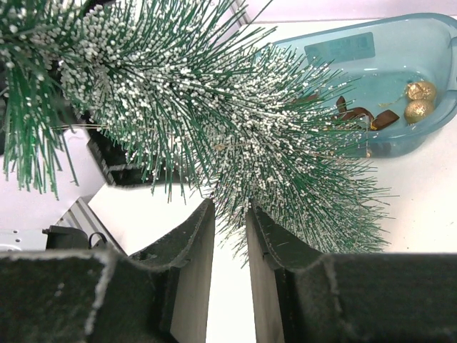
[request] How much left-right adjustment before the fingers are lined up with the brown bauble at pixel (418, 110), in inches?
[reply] right 10.6 inches
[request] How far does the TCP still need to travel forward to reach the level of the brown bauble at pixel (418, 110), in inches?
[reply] 9.4 inches
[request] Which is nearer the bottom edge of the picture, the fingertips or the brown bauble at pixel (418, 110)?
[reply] the fingertips
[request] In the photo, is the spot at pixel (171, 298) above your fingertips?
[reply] no
